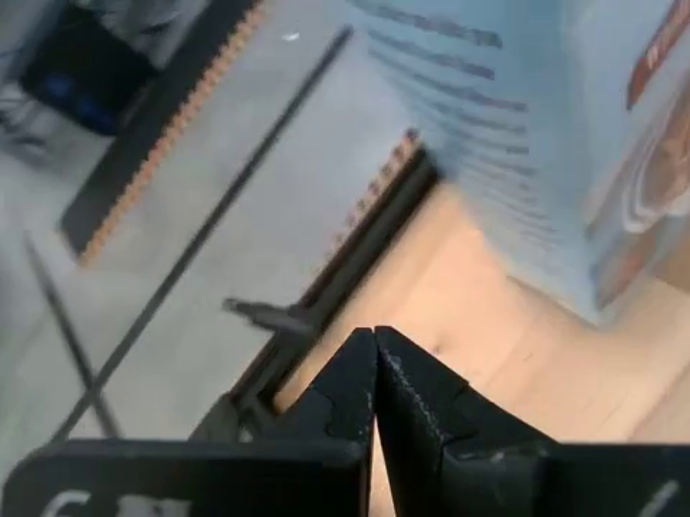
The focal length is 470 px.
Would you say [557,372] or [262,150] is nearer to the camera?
[557,372]

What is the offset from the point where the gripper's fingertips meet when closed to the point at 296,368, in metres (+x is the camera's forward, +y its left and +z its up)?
(0.195, 0.037, -0.052)

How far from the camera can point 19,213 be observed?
102.64 inches

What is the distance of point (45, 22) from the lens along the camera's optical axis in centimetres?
198.1

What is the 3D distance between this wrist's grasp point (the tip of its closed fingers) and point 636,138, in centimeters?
8.1

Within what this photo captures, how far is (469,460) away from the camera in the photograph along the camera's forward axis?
0.052 m

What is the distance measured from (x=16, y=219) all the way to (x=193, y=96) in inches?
56.08

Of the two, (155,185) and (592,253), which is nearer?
(592,253)

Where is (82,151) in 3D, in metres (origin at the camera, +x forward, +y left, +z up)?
(2.448, 1.418, 0.578)

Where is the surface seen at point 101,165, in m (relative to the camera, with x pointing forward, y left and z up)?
(2.294, 1.231, 0.468)

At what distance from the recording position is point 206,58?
2.139 metres

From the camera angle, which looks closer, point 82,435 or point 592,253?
point 592,253

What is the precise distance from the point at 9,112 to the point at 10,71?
517 mm

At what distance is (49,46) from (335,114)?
1427mm

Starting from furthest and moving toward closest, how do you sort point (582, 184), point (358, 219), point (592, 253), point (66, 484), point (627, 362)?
1. point (358, 219)
2. point (627, 362)
3. point (592, 253)
4. point (582, 184)
5. point (66, 484)

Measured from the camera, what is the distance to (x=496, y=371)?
0.243 meters

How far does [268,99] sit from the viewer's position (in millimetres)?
1808

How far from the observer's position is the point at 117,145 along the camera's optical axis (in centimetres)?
227.6

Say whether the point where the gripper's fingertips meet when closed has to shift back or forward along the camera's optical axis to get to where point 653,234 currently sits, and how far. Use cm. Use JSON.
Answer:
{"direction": "forward", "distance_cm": 7.1}

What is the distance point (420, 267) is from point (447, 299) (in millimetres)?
27

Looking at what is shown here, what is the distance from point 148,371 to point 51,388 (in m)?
0.617

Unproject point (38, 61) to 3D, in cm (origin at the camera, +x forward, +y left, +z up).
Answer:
(200.4, 136.6, 88.0)

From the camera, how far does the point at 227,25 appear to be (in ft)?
7.024

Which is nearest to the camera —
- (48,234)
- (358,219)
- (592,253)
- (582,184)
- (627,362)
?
(582,184)

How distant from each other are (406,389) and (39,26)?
2.547 metres

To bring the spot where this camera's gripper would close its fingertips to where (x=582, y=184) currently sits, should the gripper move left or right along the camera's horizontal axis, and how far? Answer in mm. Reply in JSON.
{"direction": "right", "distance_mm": 50}

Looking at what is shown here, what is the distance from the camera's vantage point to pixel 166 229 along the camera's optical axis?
1.854m
